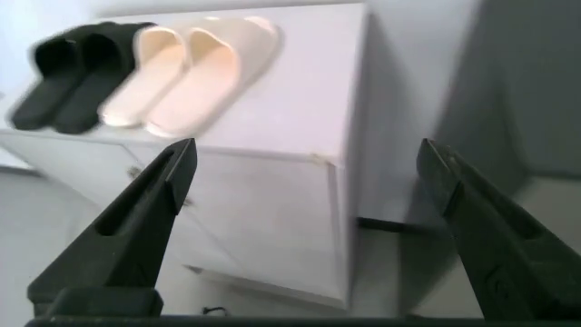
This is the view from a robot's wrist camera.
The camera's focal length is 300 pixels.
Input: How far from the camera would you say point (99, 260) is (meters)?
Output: 0.066 m from the camera.
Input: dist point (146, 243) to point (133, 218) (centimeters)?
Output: They're about 0.8 cm apart.
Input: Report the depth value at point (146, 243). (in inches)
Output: Depth: 3.2 in.
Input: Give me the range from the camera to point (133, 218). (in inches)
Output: 3.2 in or so.
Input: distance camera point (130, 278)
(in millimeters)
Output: 72 mm, roughly.
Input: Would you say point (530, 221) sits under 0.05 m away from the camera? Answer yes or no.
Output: no
